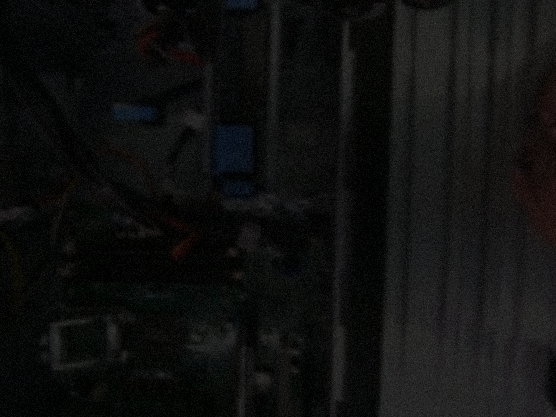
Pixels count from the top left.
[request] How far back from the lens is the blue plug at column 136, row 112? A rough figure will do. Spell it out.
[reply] Twenty centimetres
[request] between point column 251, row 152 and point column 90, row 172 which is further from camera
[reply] Point column 90, row 172
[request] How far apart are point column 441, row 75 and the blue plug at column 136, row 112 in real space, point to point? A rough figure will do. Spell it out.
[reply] Thirty centimetres
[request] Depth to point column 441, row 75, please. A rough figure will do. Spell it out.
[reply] Thirty-nine centimetres
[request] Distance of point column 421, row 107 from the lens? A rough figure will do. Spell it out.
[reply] Thirty-nine centimetres
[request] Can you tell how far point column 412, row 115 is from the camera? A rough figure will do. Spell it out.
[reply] Thirty-nine centimetres
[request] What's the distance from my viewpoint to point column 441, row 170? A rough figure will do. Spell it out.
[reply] Thirty-nine centimetres
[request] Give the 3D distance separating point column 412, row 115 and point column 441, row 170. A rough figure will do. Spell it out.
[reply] Six centimetres
